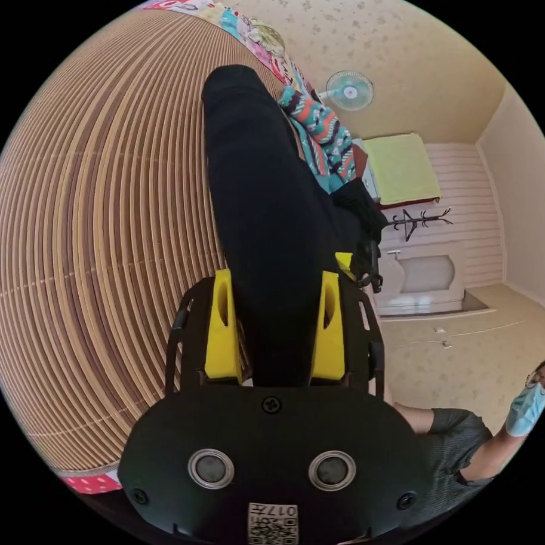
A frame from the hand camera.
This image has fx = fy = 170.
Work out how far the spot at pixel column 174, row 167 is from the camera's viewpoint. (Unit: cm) roughly 15.1 cm
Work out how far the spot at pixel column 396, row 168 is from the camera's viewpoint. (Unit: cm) roughly 185.1 cm
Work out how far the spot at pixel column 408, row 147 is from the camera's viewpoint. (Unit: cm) roughly 163.8 cm
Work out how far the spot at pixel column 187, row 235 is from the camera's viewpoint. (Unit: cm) roughly 16.9 cm
